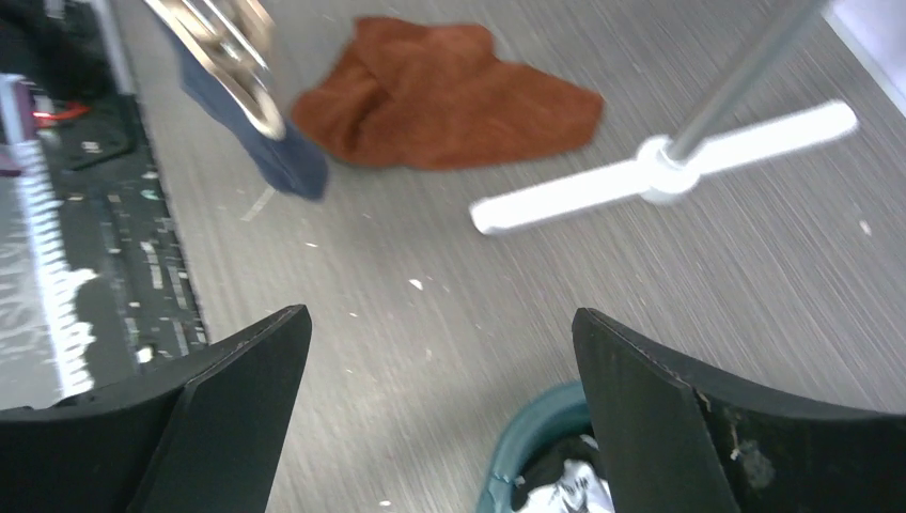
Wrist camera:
Quick one: lateral offset from the jaws to the teal basket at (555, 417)? A rough figure will do.
3 inches to the right
From this vantage point, how far off is the teal basket? A rough figure will do.
~12 inches
Robot, how far are your fingertips from the post at (760, 53)? A rough figure will do.
~11 inches
